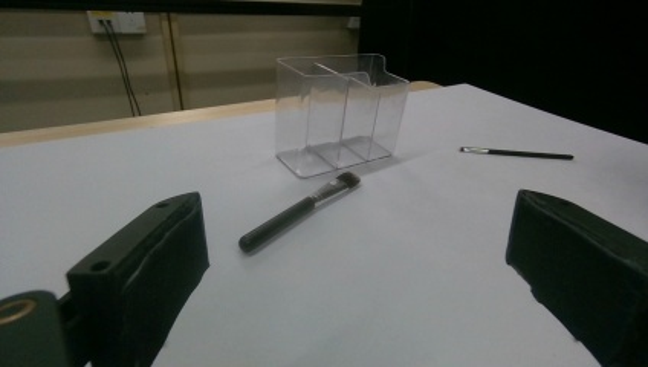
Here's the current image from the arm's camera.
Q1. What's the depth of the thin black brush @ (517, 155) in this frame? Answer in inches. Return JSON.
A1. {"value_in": 16.2}

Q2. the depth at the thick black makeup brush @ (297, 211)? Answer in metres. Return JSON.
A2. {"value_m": 0.264}

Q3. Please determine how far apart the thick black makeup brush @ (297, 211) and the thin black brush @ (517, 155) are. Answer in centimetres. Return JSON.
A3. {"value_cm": 30.7}

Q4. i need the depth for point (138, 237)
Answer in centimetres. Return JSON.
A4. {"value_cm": 6.7}

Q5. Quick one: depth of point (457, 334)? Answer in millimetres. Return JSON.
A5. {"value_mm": 197}

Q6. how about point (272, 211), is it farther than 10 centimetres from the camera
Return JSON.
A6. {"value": true}

